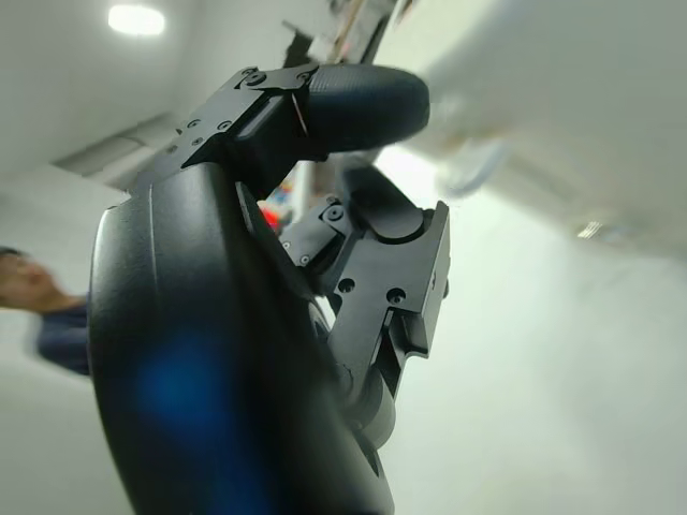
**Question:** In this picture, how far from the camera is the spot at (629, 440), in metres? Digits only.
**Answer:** 0.136

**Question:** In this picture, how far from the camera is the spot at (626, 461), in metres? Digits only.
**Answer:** 0.135

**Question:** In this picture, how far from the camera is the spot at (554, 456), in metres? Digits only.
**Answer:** 0.163

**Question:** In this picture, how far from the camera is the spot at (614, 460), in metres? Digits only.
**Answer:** 0.139

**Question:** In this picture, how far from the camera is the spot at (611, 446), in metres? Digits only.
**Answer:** 0.142

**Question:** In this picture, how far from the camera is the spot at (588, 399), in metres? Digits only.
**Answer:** 0.156

